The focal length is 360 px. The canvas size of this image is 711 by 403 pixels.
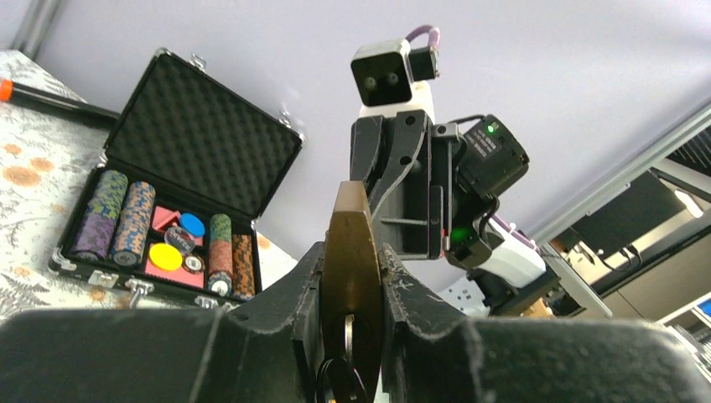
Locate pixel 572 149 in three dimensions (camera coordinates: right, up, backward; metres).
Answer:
(0.439, 0.115, -0.730)

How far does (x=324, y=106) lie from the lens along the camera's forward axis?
2.393ft

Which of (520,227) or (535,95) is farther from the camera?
(520,227)

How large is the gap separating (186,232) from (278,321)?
61.5 cm

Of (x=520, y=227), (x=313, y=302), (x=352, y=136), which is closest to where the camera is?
(x=313, y=302)

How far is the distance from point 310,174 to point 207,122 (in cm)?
23.6

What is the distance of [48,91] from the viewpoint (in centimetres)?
65.3

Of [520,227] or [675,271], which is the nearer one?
[520,227]

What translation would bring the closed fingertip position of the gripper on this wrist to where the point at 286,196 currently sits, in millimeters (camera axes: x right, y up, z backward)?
(-158, 40, -665)

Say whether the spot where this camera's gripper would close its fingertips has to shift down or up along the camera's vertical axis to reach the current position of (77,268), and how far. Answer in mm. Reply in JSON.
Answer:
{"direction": "down", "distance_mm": 59}

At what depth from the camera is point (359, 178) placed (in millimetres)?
231

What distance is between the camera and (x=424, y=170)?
0.24 m

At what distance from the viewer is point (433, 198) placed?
0.808 feet

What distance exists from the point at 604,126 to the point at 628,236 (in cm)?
31.2

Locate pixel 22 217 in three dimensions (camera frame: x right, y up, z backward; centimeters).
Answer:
(-44.1, -1.6, -46.9)

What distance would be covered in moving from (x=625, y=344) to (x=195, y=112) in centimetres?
69.4

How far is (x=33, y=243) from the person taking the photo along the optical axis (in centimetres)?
45.6

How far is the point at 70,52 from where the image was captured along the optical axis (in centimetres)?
70.2

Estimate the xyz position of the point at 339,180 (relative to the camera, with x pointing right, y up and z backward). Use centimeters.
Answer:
(-3.8, 5.5, -79.4)

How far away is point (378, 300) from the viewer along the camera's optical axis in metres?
0.10

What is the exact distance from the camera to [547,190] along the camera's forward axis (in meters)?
0.77

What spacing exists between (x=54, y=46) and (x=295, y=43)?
0.47 meters

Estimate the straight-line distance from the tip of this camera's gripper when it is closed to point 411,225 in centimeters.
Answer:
9.3

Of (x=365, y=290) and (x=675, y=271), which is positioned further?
(x=675, y=271)

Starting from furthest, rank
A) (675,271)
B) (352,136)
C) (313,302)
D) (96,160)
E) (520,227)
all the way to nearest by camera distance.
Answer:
(675,271) > (520,227) > (96,160) > (352,136) > (313,302)

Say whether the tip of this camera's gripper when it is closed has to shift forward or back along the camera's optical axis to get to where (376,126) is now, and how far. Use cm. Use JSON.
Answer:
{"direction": "forward", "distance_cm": 10.4}

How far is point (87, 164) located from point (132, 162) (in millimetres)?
73
